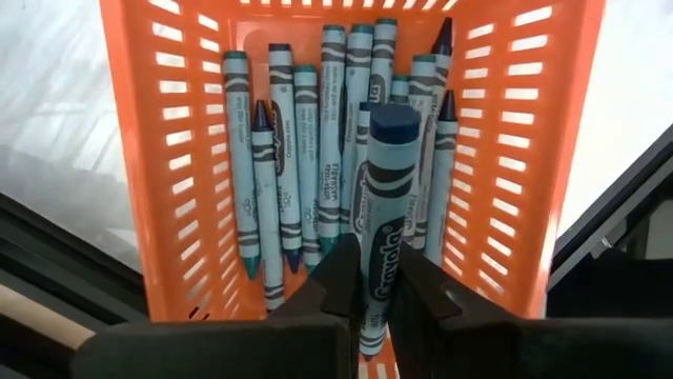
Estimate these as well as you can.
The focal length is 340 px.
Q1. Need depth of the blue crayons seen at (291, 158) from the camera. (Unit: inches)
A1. 4.9 inches

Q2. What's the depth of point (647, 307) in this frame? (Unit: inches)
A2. 16.7 inches

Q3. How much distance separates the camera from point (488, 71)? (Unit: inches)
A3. 4.3 inches

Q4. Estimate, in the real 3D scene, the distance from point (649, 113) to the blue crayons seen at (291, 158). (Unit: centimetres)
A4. 14.3 centimetres

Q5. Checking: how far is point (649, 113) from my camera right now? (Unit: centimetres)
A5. 13.5 centimetres

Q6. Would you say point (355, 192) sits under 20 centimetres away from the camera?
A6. yes

